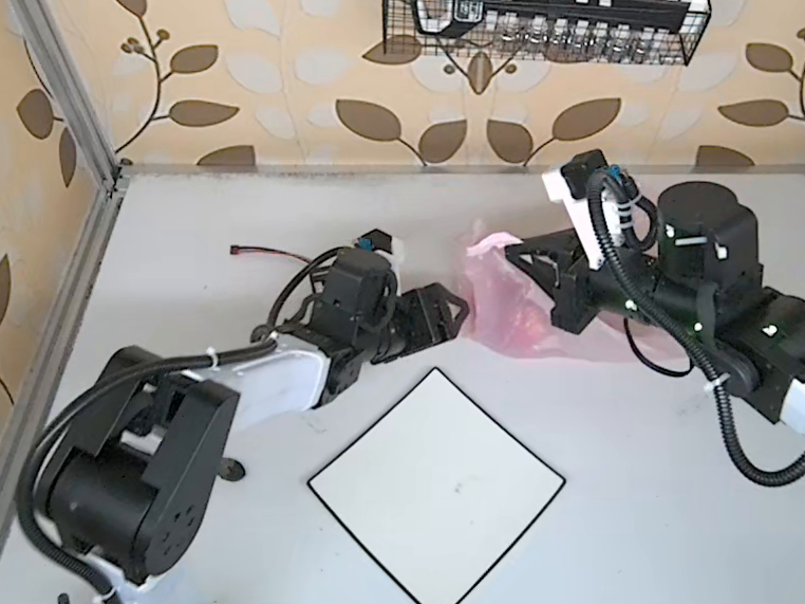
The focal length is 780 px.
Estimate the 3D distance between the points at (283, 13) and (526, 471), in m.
0.67
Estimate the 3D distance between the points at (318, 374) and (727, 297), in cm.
34.5
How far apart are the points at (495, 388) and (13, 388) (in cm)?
63.4
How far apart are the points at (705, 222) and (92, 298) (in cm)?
86.1
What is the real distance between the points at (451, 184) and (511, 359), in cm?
35.2
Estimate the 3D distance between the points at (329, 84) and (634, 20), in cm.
46.3
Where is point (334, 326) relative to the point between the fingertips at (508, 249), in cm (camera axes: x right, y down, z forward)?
-16.8, 7.6, 3.3
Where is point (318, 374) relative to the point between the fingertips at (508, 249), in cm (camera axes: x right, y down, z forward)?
-17.3, 11.1, -4.7
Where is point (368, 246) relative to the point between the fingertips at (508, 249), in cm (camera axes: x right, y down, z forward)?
-14.5, -0.2, 15.6
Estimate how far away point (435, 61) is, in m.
1.12
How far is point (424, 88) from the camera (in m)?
1.15
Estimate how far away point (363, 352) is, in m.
0.76
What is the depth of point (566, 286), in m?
0.64
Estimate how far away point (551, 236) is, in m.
0.70
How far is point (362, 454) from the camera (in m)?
0.93
